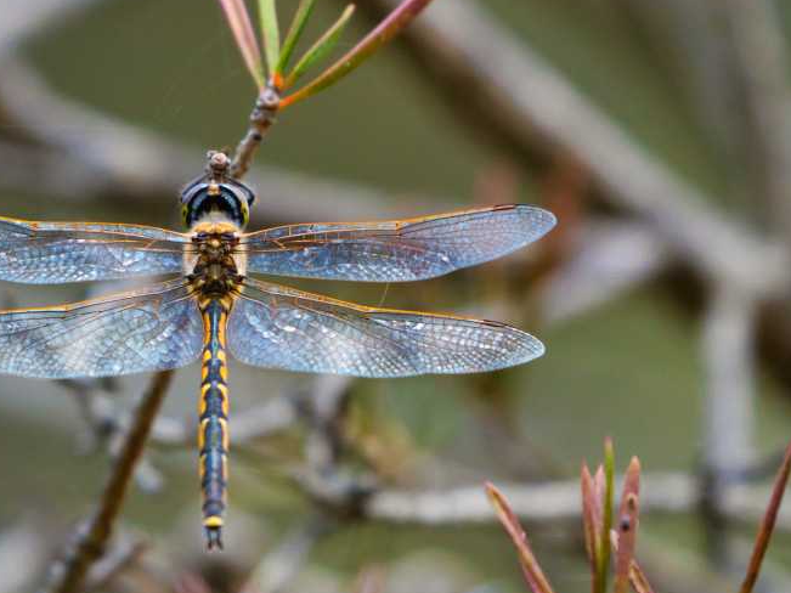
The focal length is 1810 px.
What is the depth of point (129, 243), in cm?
22.3
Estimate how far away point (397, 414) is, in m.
0.26
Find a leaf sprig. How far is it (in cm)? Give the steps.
Location: (287, 45)
Opposite edges: (231, 26), (428, 4)
Apparent size = sqrt((428 - 231)^2 + (26 - 4)^2) = 198 px
Actual size: about 1.9 cm
Depth = focal length * actual size / apparent size = 1810 * 1.9 / 198 = 17.4 cm
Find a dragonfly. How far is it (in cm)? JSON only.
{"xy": [214, 298], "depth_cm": 22.1}
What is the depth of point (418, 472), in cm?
26.1
